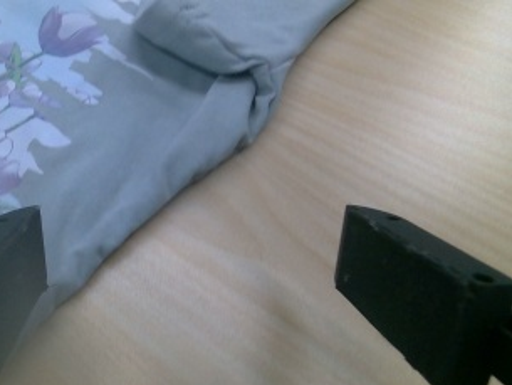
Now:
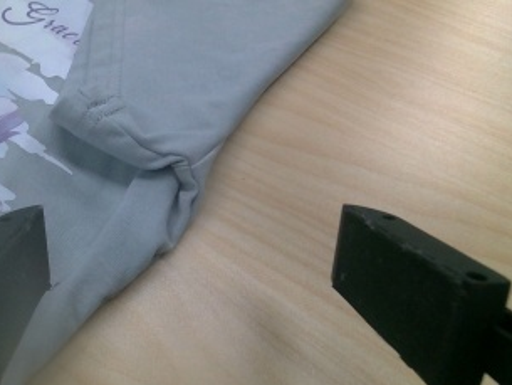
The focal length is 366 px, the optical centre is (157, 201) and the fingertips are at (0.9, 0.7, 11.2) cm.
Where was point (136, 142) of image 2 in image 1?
[222, 44]
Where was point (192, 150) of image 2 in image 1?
[271, 56]
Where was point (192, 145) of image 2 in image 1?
[271, 52]
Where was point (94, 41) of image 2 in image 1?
out of view
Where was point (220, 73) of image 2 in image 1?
[287, 5]
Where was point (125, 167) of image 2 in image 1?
[202, 77]
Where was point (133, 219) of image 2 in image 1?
[217, 112]
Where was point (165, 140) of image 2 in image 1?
[248, 45]
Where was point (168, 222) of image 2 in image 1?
[249, 118]
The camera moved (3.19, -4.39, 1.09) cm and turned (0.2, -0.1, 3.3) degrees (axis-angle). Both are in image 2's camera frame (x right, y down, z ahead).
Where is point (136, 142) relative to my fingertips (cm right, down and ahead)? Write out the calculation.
In image 1: (222, 44)
Lens distortion: small
Corrected for the turn = (222, 44) rotated by (-0.2, 0.1, -3.3) degrees = (213, 42)
Parallax in y = 42 - 142 = -100 px
Pixels from centre = 42 - 201 = -159 px
Depth = (focal length * move down - pixels from centre * move ahead) / parallax = (366 * (-4.39) - (-159) * 1.09) / (-100) = (-1606.74 - (-173.31)) / (-100) = -1433.43 / (-100) = 14.3 cm
Right of the camera = (x - centre x) * depth / focal length = (136 - 157) * 14.3 / 366 = -0.8 cm
Down from the camera = (y - centre y) * depth / focal length = (142 - 201) * 14.3 / 366 = -2.3 cm
From the fingertips = (right, down, depth) - fingertips = (-0.8, -2.3, 14.3) - (0.9, 0.7, 11.2) = (-1.7, -3.0, 3.1) cm
Between the fingers? no
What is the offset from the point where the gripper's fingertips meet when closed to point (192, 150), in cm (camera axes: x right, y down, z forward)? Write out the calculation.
In image 1: (271, 56)
Lens distortion: small
Corrected for the turn = (271, 56) rotated by (-0.2, 0.1, -3.3) degrees = (263, 51)
Parallax in y = 51 - 150 = -99 px
Pixels from centre = 51 - 201 = -150 px
Depth = (focal length * move down - pixels from centre * move ahead) / parallax = (366 * (-4.39) - (-150) * 1.09) / (-99) = (-1606.74 - (-163.5)) / (-99) = -1443.24 / (-99) = 14.6 cm
Right of the camera = (x - centre x) * depth / focal length = (192 - 157) * 14.6 / 366 = 1.4 cm
Down from the camera = (y - centre y) * depth / focal length = (150 - 201) * 14.6 / 366 = -2.0 cm
From the fingertips = (right, down, depth) - fingertips = (1.4, -2.0, 14.6) - (0.9, 0.7, 11.2) = (0.5, -2.7, 3.4) cm
Between the fingers? no
